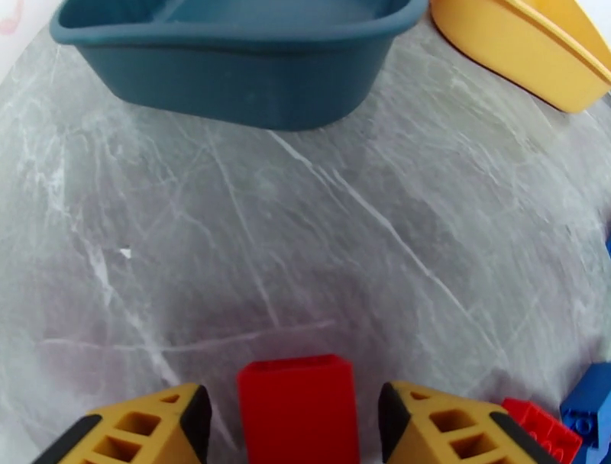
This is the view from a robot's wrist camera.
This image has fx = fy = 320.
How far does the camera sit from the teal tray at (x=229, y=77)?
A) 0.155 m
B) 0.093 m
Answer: B)
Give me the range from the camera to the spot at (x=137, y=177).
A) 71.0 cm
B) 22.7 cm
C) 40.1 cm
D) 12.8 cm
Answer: D)
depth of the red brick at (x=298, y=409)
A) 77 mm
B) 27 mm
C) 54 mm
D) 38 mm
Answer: A)
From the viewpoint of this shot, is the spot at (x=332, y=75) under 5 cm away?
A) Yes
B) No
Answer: B)
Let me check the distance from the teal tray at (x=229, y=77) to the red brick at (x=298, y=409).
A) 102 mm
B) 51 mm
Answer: A)
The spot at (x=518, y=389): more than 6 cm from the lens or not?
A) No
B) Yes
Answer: B)
